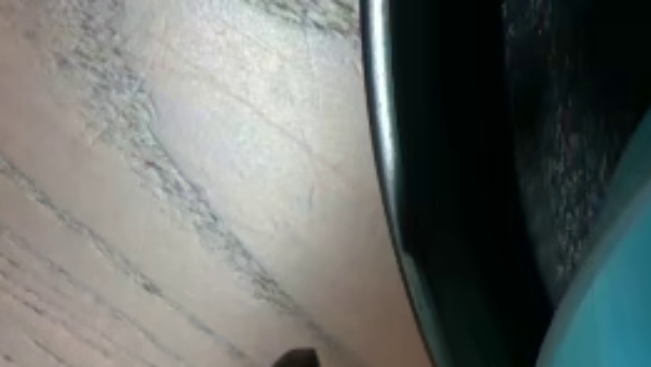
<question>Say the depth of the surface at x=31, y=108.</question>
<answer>14.8 centimeters</answer>
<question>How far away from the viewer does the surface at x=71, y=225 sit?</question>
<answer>15.8 centimeters</answer>
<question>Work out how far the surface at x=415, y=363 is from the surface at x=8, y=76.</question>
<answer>8.6 centimeters</answer>
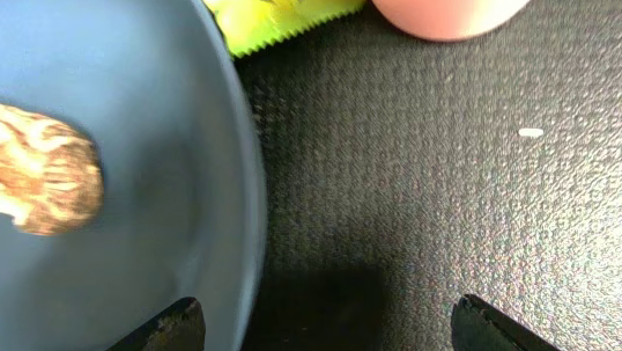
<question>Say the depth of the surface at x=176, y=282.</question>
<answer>14.0 centimeters</answer>
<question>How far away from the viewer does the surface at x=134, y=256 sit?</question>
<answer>14.7 centimeters</answer>
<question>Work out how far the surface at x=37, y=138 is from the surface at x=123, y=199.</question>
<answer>3.5 centimeters</answer>
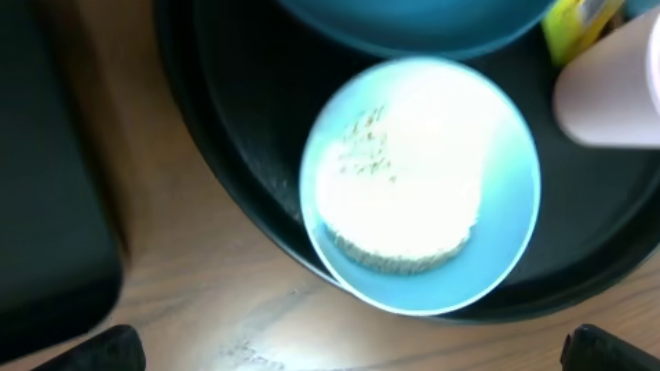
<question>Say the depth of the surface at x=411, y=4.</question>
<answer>25.1 centimeters</answer>
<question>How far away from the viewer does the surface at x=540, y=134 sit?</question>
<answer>26.8 centimeters</answer>
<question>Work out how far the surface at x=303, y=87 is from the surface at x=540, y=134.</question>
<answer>14.7 centimeters</answer>
